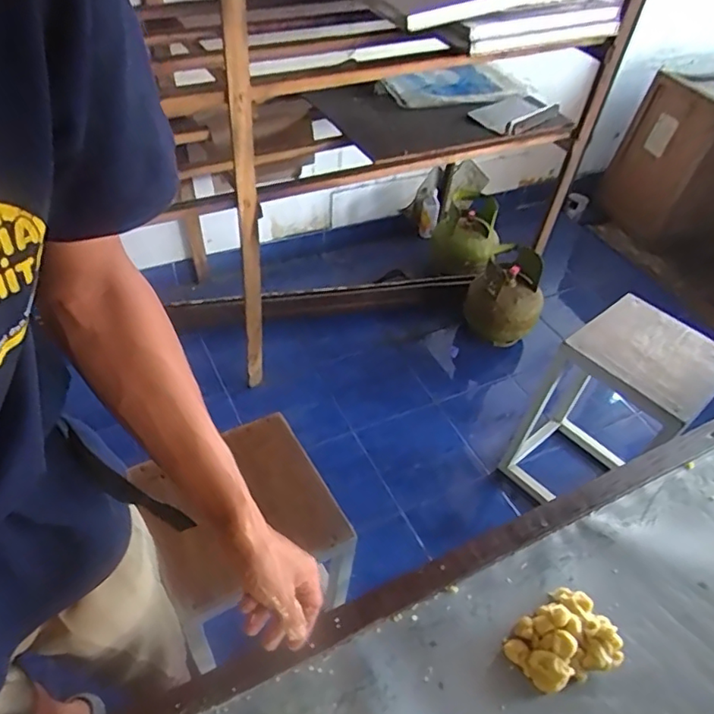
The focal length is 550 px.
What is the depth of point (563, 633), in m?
0.590
